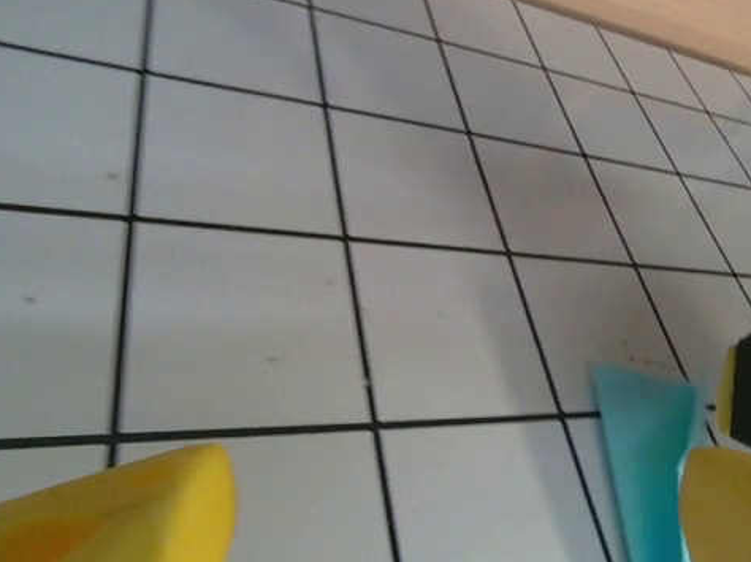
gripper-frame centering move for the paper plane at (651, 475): 0.10 metres right, then 0.17 metres down
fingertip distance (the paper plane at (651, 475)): 0.25 metres
